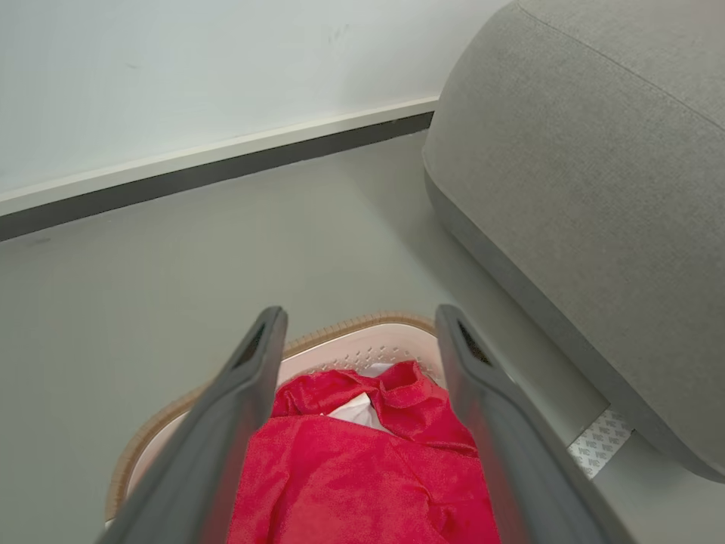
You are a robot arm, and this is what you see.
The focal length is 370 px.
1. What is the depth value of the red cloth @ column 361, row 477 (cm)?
28.5 centimetres
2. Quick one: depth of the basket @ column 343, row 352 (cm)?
33.1 centimetres
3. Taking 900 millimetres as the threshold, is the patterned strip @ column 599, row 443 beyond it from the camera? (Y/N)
N
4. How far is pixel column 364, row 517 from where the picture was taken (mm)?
266 millimetres
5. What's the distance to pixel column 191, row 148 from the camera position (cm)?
53.7 centimetres
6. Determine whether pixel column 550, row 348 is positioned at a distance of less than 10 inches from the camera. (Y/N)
N
